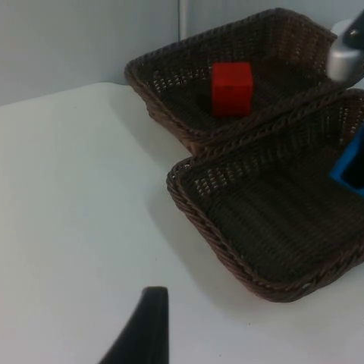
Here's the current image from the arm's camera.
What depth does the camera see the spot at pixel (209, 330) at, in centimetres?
It's 45.0 cm away.
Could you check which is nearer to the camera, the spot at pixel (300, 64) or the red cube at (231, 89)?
The red cube at (231, 89) is closer.
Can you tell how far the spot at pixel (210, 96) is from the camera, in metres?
Somewhere near 0.662 m.
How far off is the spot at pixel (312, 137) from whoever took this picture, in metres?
The spot at pixel (312, 137) sits about 0.585 m away.
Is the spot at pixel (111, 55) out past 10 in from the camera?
yep
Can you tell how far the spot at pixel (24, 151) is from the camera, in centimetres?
It's about 61.5 cm away.
